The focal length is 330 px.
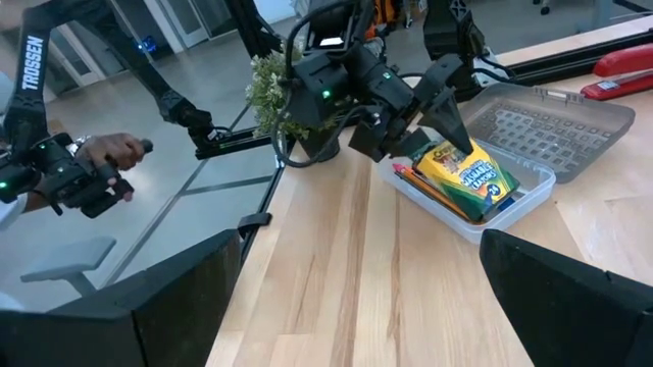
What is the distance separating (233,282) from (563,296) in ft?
0.285

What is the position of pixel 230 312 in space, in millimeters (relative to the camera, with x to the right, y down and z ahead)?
(-127, 165, 426)

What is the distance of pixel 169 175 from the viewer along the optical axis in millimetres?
2710

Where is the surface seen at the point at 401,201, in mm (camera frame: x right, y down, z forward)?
(107, 23, 480)

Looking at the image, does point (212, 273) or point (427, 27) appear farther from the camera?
point (427, 27)

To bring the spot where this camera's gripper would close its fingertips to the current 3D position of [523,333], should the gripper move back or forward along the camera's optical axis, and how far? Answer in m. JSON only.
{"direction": "back", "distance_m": 0.022}

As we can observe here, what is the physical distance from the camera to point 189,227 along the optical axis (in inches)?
79.18

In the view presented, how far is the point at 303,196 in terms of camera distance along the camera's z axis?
0.569 m

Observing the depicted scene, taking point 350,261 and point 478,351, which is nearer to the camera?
point 478,351

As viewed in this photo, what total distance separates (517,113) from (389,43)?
10.913ft

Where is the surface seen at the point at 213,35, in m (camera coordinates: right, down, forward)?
(-1.944, -2.565, 5.594)

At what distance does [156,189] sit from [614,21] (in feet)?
11.842

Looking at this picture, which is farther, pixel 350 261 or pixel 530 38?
pixel 530 38

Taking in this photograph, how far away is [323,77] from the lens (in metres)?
0.376

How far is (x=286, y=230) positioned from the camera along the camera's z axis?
515 mm

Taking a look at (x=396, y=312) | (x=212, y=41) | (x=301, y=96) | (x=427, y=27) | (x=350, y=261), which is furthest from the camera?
(x=212, y=41)

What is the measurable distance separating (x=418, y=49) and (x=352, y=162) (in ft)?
9.509

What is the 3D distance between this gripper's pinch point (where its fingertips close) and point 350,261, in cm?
32.7

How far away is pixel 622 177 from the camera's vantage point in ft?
1.268

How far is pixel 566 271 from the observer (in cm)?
7.4

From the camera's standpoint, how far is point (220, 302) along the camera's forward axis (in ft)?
0.301

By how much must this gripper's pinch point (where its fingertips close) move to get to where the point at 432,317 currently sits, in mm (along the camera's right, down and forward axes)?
(96, 116, 225)

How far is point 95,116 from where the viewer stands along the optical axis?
195.41 inches

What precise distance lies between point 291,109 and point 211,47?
18.832ft

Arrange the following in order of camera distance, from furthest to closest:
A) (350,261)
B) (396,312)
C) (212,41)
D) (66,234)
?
(212,41) > (66,234) > (350,261) > (396,312)

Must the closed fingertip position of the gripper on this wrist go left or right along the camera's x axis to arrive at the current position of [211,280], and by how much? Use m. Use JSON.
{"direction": "left", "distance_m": 0.041}

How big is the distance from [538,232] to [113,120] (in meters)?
5.328
